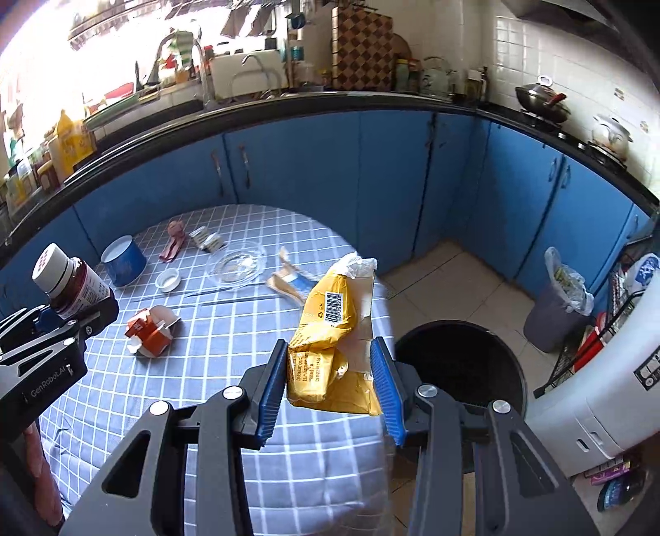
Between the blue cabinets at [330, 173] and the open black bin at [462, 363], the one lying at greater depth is the blue cabinets.
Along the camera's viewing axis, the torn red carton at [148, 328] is two hundred thirty-nine millimetres out.
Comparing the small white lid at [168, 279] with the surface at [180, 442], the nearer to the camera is the surface at [180, 442].
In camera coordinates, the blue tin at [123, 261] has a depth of three hundred seven millimetres.
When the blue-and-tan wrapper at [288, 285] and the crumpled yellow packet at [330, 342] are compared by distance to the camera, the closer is the crumpled yellow packet.
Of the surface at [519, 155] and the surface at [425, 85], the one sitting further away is the surface at [425, 85].
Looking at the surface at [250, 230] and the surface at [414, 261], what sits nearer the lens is the surface at [250, 230].
